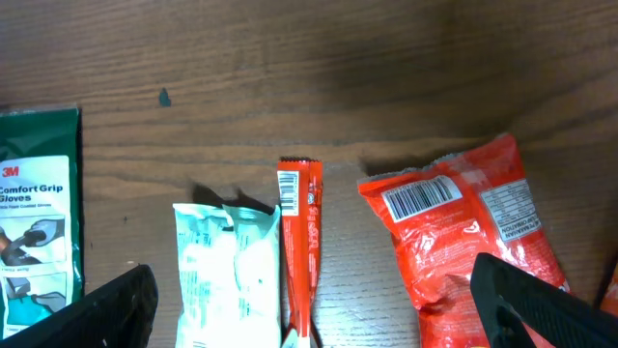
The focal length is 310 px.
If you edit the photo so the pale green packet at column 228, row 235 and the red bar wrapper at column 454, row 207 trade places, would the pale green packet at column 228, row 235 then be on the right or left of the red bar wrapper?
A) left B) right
B) right
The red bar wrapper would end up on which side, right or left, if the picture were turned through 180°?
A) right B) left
B) left
